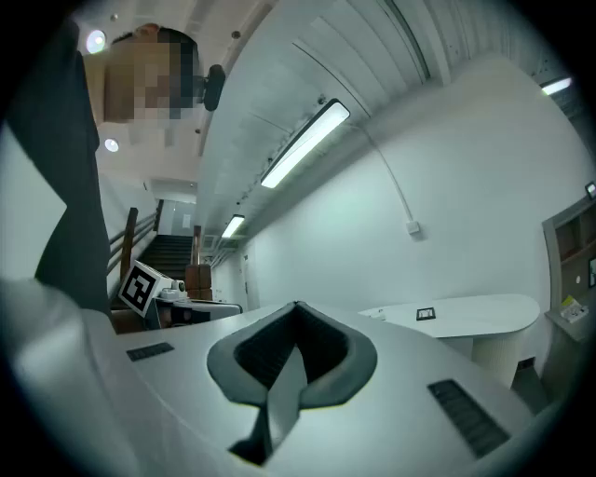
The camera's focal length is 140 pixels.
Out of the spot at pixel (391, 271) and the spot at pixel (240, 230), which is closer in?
the spot at pixel (391, 271)
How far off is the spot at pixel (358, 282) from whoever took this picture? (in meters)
1.24 m
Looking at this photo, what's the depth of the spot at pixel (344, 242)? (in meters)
1.38 m
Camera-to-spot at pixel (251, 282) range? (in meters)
3.28 m
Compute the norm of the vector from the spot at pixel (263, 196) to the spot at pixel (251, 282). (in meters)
2.14 m
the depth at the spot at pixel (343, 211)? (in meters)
1.40 m
